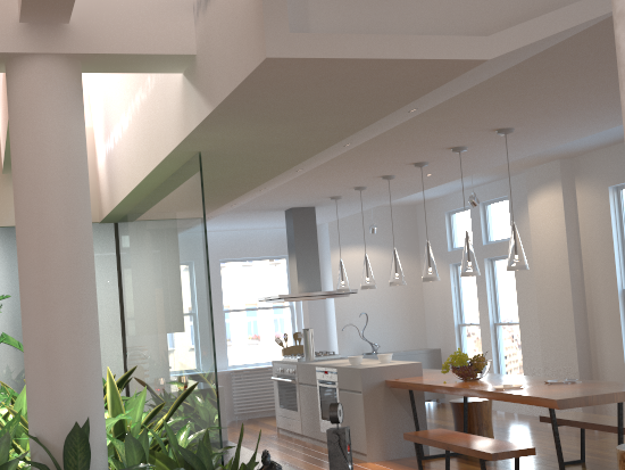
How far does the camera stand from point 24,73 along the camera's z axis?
4.43 meters

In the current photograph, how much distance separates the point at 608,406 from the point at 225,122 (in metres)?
6.50

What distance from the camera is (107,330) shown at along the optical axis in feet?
28.5

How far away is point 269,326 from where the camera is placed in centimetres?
1381

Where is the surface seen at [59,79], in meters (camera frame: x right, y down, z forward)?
(-1.10, -0.68, 4.46)

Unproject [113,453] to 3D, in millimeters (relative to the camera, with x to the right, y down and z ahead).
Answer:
(-1027, 1126, 5208)

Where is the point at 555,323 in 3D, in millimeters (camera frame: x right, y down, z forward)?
(2534, 926, 10430)

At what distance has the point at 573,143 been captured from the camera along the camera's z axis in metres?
9.22

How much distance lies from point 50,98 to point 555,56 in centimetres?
241

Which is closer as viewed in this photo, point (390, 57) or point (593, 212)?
point (390, 57)

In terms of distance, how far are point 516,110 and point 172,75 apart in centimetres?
231

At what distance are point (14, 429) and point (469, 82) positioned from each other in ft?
8.84

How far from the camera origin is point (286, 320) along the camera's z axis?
13891 mm

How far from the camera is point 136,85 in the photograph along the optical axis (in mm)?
6325

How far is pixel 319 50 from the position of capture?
142 inches

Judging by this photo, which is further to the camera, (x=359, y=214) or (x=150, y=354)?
(x=359, y=214)

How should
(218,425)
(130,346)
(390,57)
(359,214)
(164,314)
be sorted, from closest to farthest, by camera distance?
(390,57) → (218,425) → (164,314) → (130,346) → (359,214)

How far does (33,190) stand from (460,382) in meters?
4.54

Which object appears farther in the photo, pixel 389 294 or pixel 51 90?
pixel 389 294

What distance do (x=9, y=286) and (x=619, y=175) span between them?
18.4 ft

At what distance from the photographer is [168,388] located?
6.70m

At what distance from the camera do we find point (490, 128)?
692 cm

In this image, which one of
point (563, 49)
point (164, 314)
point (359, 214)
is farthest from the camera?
point (359, 214)
